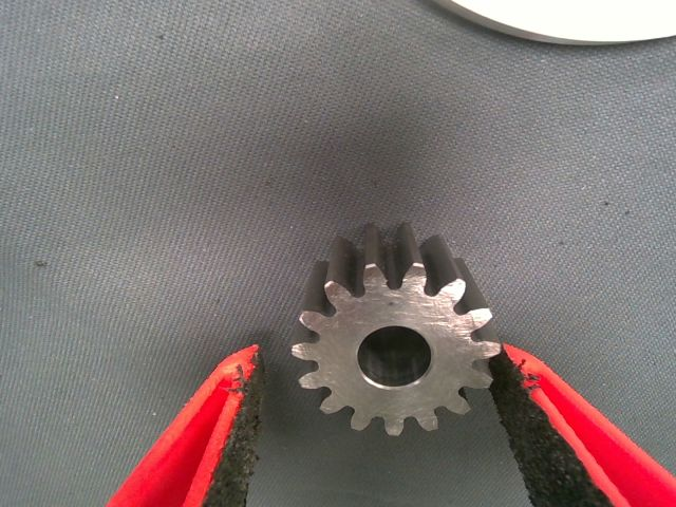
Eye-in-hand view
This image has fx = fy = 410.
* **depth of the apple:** no apple in view
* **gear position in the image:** <395, 343>
